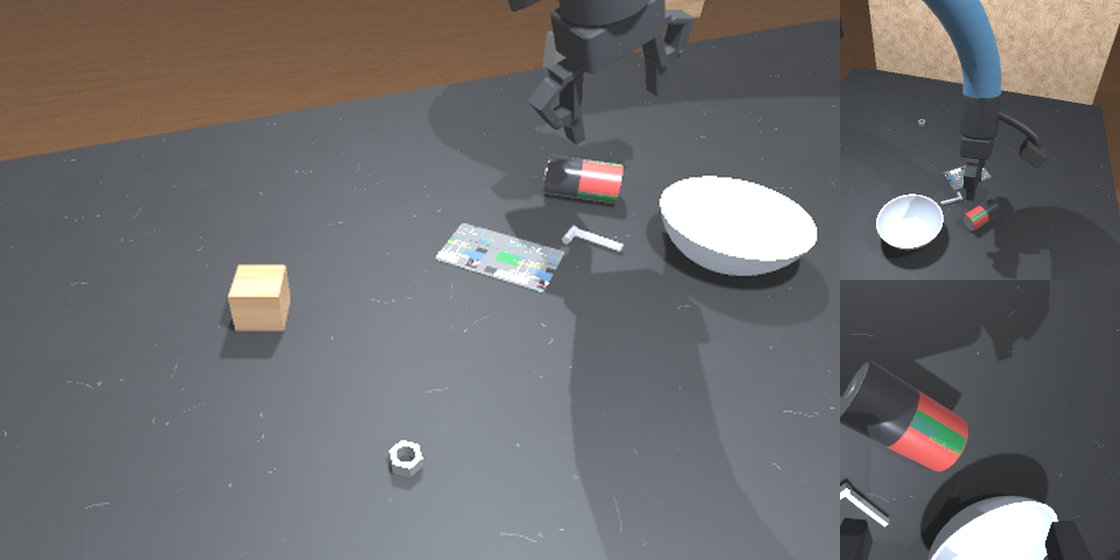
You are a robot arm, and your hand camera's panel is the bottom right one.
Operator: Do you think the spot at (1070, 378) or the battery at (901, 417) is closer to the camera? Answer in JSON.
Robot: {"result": "battery at (901, 417)"}
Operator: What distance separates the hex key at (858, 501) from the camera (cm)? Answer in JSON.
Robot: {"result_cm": 15.9}
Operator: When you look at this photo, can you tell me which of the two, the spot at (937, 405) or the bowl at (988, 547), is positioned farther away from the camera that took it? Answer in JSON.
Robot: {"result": "bowl at (988, 547)"}
